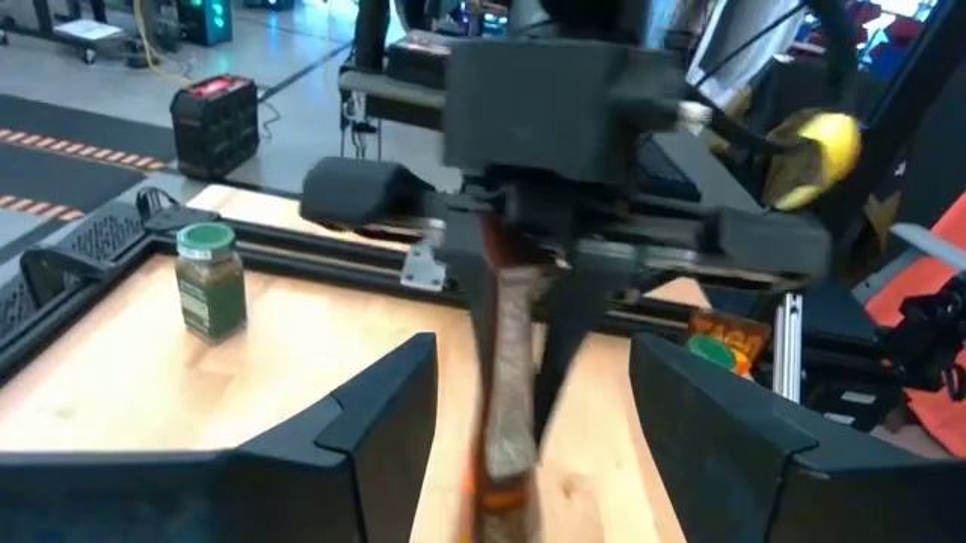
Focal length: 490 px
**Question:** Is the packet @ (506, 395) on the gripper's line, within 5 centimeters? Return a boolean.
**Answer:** true

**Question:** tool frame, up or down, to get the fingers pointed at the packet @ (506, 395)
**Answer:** down

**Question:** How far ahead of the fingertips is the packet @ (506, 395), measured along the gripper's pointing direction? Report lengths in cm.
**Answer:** 3.4 centimeters

